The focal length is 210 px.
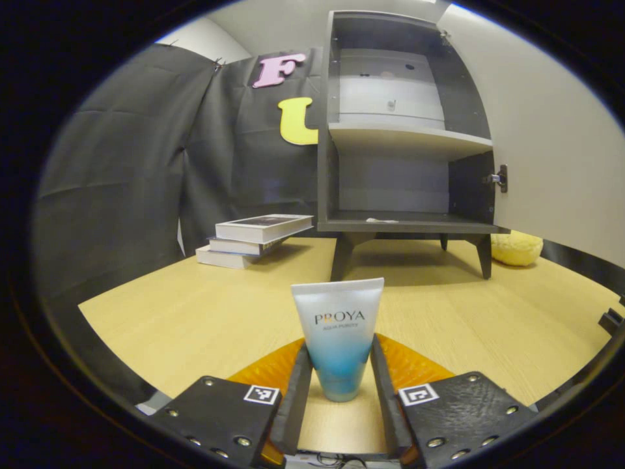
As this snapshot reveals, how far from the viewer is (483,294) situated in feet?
0.927

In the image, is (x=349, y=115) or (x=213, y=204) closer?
(x=349, y=115)

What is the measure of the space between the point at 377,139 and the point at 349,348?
416 mm

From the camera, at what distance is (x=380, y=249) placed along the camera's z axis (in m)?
0.620

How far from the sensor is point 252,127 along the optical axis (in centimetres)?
86.9

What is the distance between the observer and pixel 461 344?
0.180m

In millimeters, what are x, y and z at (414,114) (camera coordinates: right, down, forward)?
(333, -474, 541)

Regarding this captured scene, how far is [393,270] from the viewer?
457mm

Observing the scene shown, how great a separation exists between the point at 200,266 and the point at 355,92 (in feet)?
2.710

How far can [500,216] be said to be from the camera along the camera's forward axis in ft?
0.906

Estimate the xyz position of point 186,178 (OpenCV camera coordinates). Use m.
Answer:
(-0.675, -0.327, 0.918)

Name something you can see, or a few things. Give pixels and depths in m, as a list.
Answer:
- small white scrap (375, 221): 0.363 m
- ball (517, 247): 0.335 m
- wooden table (185, 312): 0.296 m
- white-to-blue tube (337, 326): 0.108 m
- dark cabinet (325, 150): 0.351 m

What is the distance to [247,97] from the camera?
0.850 m

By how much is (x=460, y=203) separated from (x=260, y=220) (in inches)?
22.91

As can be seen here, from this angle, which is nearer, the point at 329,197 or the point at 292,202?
the point at 329,197

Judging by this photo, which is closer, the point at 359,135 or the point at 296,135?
the point at 359,135

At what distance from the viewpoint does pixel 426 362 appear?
0.084 m

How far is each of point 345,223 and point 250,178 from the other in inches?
28.16
